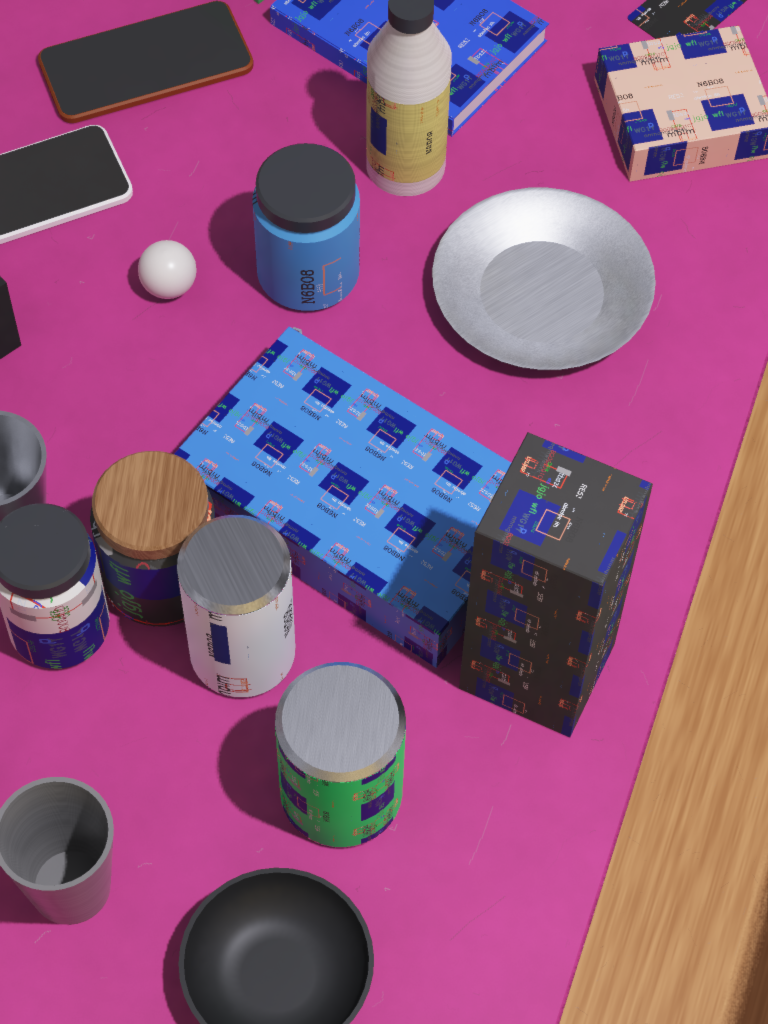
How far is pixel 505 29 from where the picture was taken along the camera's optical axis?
5.231 feet

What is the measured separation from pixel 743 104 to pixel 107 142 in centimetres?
45.3

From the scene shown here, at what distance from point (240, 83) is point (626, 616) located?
506 mm

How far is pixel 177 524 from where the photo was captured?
1292 millimetres

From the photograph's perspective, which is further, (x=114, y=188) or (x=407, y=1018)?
(x=114, y=188)

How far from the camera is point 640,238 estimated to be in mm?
1500

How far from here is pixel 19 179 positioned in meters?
1.53

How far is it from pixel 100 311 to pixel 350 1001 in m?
0.52

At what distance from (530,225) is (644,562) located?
270 millimetres

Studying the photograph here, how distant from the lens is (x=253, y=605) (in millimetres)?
1246

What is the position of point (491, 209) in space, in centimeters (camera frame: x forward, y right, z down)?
(151.5, 7.5, -21.1)

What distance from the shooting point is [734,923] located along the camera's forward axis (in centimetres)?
195.2

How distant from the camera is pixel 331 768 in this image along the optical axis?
1208 mm

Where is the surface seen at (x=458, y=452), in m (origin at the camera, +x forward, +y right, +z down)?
(1.382, 0.047, -0.038)

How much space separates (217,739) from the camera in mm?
1335

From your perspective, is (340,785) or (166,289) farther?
(166,289)

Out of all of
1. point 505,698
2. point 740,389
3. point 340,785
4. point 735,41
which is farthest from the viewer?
point 735,41
